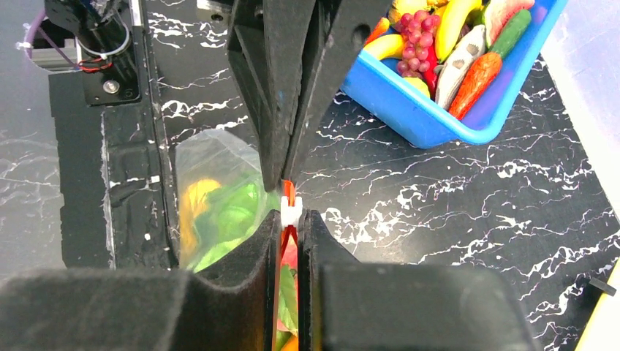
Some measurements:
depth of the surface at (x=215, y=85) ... 46.9 centimetres
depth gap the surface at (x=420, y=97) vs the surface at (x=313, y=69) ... 25.1 centimetres
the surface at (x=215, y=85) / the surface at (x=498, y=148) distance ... 47.3 centimetres
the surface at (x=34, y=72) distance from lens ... 42.6 centimetres
